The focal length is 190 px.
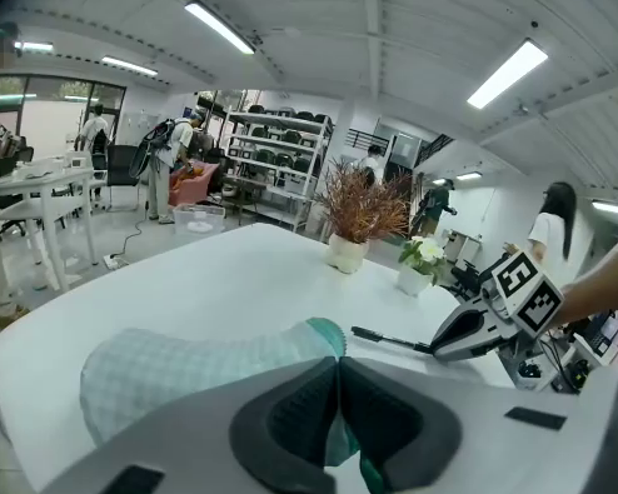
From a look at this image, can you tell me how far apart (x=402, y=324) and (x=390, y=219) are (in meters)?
0.220

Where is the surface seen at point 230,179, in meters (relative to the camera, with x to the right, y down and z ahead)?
(-1.332, -1.153, 3.099)

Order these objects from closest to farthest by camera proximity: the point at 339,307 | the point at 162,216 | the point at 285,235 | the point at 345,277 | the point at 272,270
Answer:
1. the point at 339,307
2. the point at 272,270
3. the point at 345,277
4. the point at 285,235
5. the point at 162,216

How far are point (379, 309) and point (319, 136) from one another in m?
3.078

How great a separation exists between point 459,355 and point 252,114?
4.000m

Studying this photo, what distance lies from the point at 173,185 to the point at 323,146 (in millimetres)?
2477

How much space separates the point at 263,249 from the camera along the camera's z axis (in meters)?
0.463

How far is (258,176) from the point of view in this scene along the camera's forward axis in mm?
3987

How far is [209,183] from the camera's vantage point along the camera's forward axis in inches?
110.56

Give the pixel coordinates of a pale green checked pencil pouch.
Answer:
(195, 362)

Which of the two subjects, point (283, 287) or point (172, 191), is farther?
point (172, 191)

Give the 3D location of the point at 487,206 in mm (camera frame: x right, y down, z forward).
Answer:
(4074, -1059, 3253)

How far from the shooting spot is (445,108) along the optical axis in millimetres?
2251

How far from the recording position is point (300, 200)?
311.7cm

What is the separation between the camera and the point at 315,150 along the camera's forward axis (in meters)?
2.869

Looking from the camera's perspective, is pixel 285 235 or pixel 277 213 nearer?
pixel 285 235

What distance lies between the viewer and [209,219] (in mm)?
2246

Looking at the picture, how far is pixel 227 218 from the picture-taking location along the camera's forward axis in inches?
121.31
